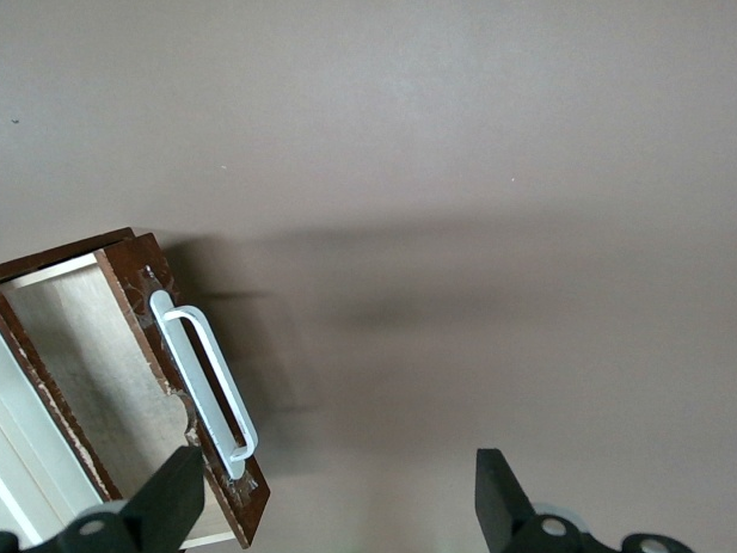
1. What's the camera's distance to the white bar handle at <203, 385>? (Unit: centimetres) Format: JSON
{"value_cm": 46.3}
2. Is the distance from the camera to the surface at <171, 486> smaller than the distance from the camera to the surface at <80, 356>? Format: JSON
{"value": true}
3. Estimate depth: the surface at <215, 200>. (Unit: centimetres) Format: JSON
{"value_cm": 56.1}
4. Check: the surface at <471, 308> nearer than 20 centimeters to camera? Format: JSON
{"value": false}
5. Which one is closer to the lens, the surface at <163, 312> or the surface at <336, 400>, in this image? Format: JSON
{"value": "surface at <163, 312>"}
